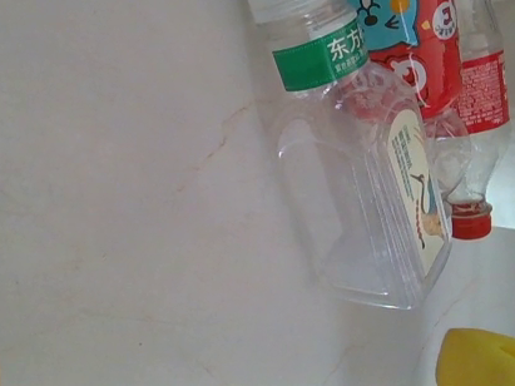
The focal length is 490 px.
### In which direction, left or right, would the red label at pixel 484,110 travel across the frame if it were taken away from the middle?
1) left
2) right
2)

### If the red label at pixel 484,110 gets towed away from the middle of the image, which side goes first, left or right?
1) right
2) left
1)

